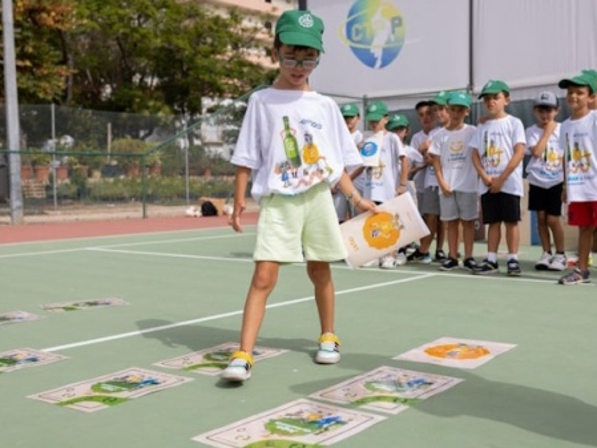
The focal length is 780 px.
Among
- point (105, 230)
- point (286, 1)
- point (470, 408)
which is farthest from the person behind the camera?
point (286, 1)

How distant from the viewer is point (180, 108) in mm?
35845

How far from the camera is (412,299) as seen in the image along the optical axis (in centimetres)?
620

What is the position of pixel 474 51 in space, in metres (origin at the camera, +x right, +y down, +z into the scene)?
(4.53, -4.46, 20.19)

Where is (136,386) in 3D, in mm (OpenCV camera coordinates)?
(-780, 780, 3774)

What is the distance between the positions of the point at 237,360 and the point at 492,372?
1.27 metres

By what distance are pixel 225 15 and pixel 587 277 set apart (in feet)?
169

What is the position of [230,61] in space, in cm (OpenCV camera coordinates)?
(-308, -736, 3561)

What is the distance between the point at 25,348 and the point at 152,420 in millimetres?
1751

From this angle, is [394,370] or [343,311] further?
[343,311]

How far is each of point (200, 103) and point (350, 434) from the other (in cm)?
3357

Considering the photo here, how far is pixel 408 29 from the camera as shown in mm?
21638

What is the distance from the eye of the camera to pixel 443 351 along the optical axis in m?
4.36

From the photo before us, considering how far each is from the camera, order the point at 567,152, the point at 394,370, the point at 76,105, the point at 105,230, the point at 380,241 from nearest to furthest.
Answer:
the point at 394,370 → the point at 380,241 → the point at 567,152 → the point at 105,230 → the point at 76,105

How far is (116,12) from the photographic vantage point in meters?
31.5

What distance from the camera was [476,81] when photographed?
2027cm

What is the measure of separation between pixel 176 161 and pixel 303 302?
14539mm

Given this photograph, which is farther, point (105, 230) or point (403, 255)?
point (105, 230)

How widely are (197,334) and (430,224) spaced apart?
461 cm

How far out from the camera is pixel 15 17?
67.4ft

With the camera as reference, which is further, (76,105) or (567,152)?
(76,105)

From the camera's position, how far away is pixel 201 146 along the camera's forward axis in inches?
808

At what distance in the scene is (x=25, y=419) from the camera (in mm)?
3292
